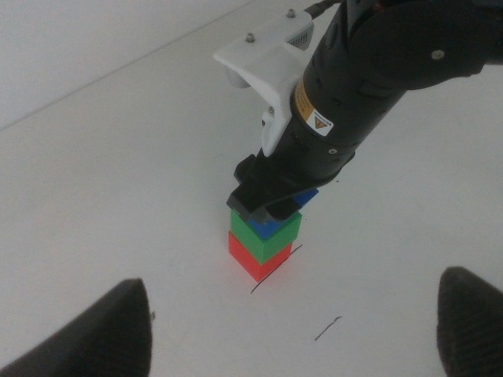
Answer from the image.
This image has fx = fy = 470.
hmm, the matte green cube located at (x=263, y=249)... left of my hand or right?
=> The matte green cube located at (x=263, y=249)? left.
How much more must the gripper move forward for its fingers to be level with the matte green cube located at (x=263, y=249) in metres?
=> That'd be 0.299 meters.
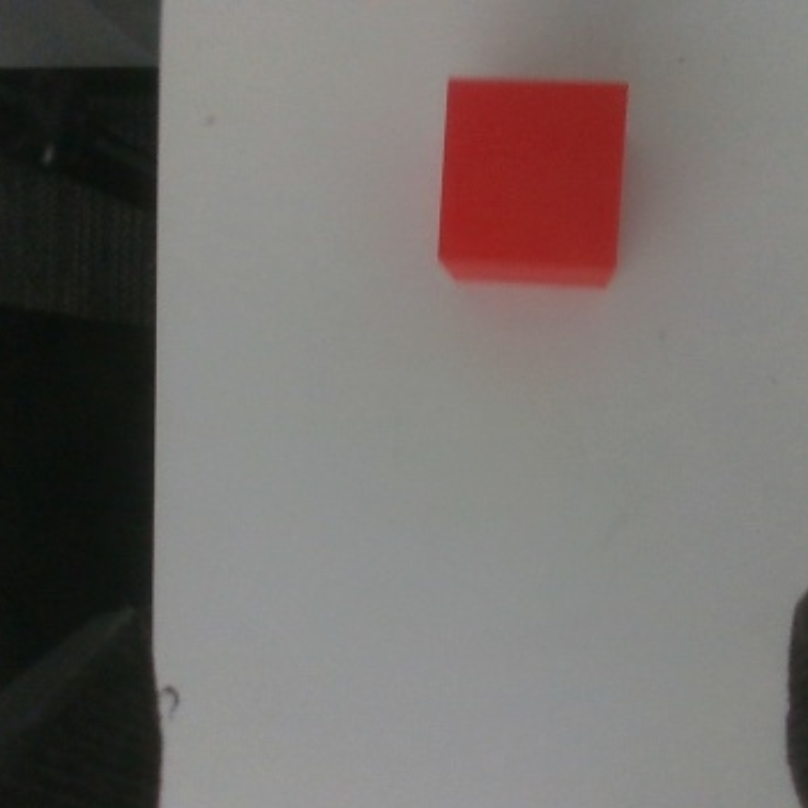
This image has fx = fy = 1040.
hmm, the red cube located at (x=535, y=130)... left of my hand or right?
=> The red cube located at (x=535, y=130)? right.
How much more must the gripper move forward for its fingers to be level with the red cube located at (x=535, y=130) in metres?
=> That'd be 0.178 meters.
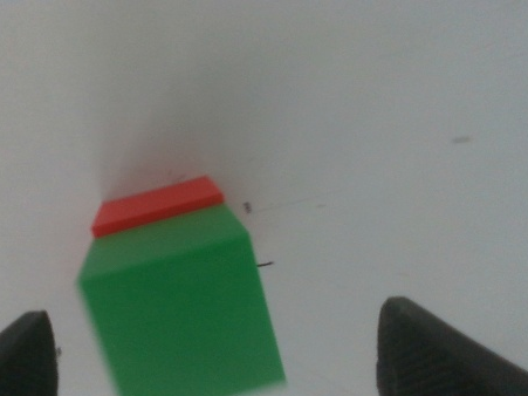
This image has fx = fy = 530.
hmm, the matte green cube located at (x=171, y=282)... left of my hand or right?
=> The matte green cube located at (x=171, y=282)? left.
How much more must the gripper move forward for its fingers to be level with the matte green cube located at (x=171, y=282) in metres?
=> That'd be 0.029 meters.
